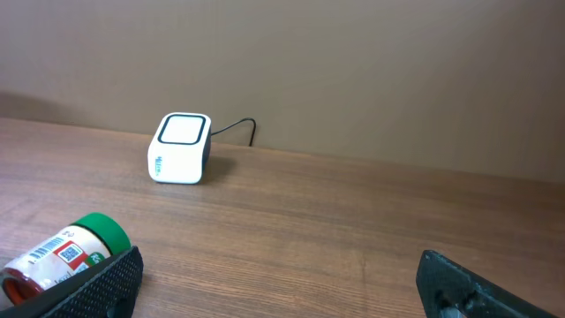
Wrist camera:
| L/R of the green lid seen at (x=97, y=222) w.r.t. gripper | left |
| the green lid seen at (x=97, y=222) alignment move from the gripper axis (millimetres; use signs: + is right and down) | (-185, 107) |
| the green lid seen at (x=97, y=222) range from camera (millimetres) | 287 |
